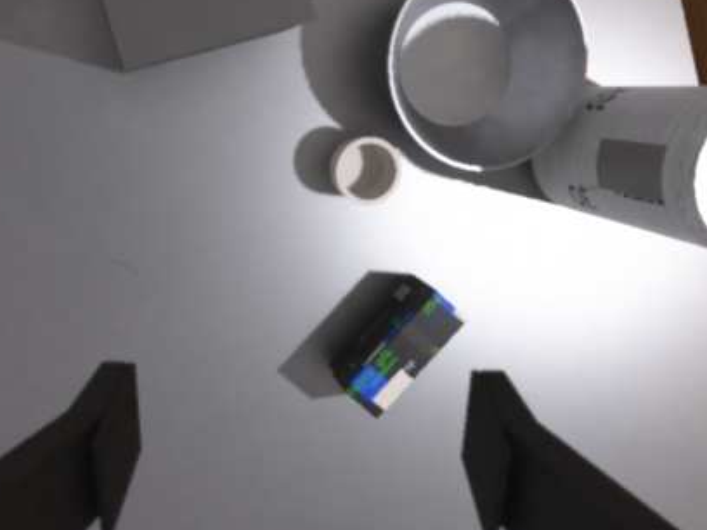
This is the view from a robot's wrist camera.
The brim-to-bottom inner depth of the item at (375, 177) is 0.7 in.
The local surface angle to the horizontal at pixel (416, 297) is 89°.
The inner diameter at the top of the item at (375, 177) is 1.1 in.
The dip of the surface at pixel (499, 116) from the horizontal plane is 58°.
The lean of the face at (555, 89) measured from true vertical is 22°.
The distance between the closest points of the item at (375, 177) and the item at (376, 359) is 1.9 in.
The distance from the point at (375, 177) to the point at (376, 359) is 3.5 in.
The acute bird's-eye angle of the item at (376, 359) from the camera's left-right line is 45°.
